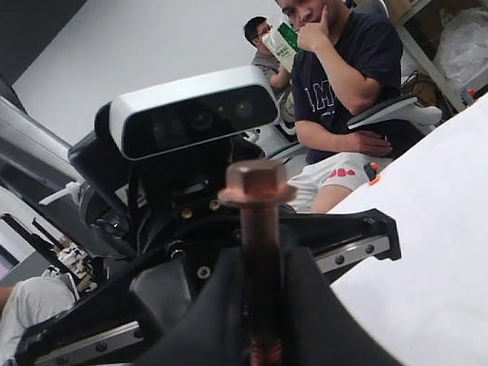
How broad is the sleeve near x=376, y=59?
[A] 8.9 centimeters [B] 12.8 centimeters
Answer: B
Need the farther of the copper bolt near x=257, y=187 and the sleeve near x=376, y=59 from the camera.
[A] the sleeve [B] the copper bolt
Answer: A
